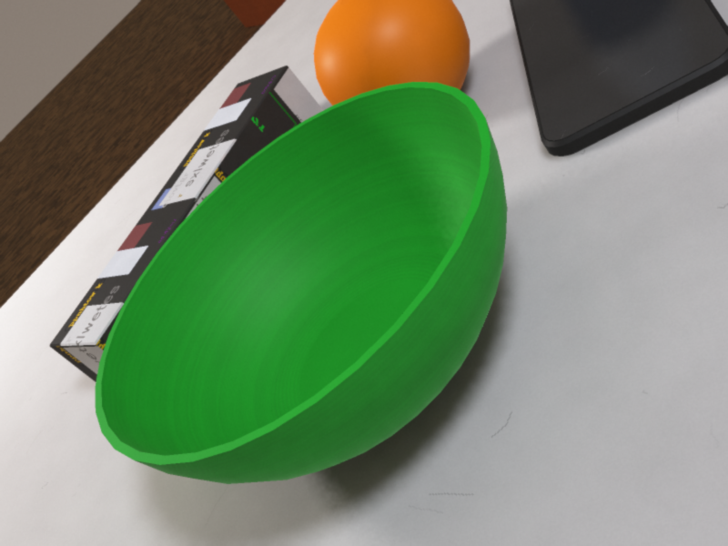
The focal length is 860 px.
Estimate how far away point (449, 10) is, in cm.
38.7
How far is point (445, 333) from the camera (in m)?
0.23
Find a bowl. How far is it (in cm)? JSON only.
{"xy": [313, 294], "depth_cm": 35.8}
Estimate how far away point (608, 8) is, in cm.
37.2
